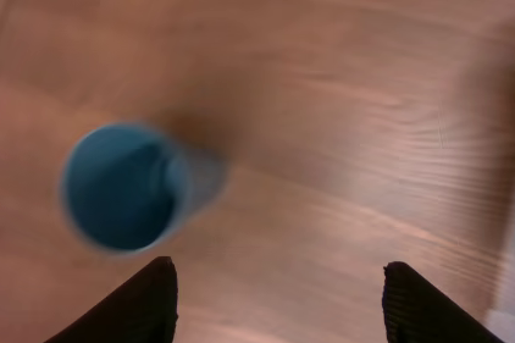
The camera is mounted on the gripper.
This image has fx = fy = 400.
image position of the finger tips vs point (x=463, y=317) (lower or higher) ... Higher
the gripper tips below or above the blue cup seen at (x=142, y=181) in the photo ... Below
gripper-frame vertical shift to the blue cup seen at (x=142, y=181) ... Down 13.9 centimetres
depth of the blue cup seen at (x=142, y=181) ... 38.9 centimetres
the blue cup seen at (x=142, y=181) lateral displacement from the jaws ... Left 13.9 centimetres
